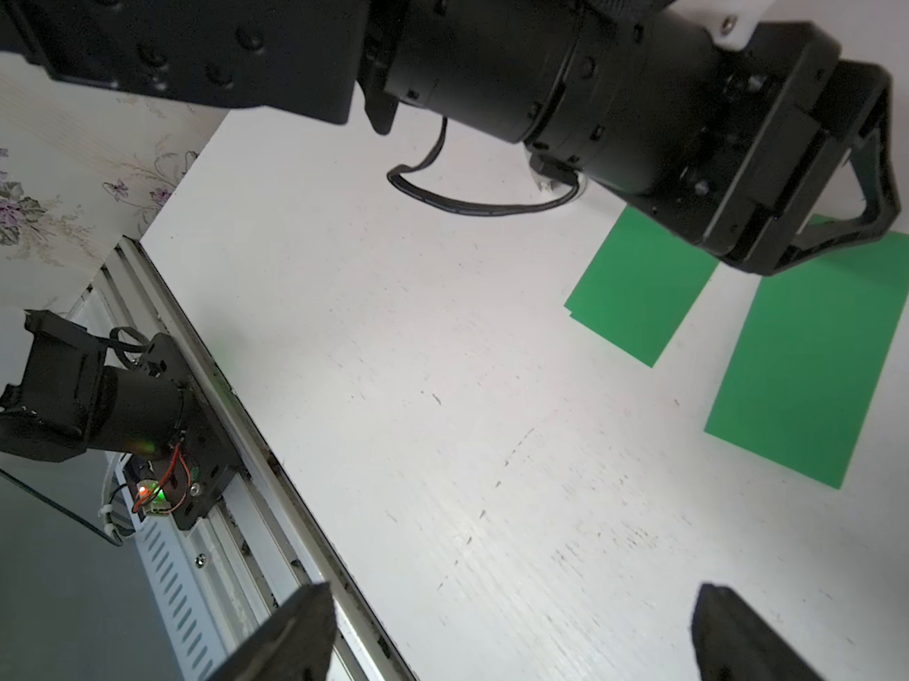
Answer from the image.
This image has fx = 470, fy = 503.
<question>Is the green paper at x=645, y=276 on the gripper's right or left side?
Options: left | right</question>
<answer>right</answer>
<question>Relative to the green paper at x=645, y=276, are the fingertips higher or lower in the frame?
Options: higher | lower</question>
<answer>lower</answer>
